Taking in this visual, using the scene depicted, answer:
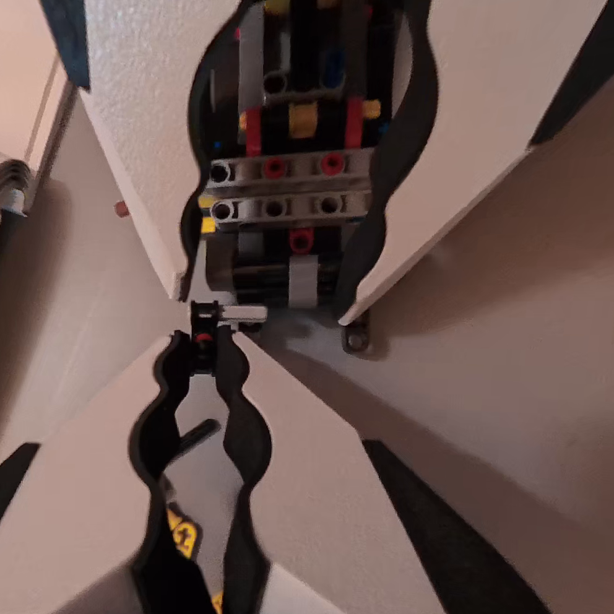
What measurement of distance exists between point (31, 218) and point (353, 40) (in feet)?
0.388

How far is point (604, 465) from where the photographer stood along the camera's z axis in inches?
6.51

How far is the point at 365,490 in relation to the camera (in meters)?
0.085

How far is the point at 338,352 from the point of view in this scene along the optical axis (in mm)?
169

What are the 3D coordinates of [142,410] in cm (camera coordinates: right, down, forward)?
(-3.4, 2.2, 9.8)

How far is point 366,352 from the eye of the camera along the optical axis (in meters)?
0.169

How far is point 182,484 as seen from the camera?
159mm

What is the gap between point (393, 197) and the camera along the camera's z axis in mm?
112

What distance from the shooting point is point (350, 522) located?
7.7 cm

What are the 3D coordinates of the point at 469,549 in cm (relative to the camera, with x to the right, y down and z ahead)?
(2.4, 3.7, 7.6)

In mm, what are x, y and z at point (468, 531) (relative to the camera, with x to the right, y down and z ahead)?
(25, 36, 80)

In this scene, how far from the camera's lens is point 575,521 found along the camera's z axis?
162 millimetres

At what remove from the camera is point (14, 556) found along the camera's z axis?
0.199 feet
